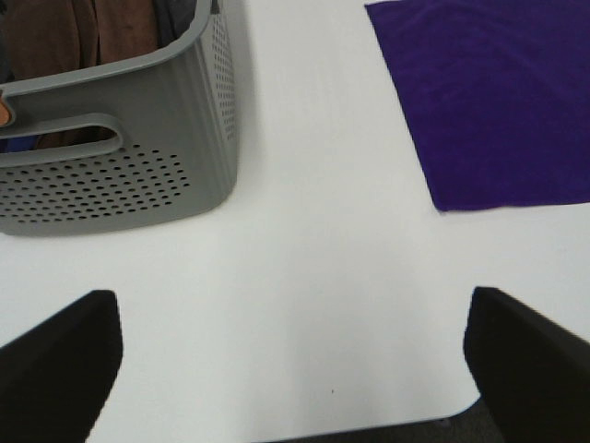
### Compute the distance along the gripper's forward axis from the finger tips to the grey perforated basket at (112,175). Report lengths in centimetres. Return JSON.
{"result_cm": 22.9}

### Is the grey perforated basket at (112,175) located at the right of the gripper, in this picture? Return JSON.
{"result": false}

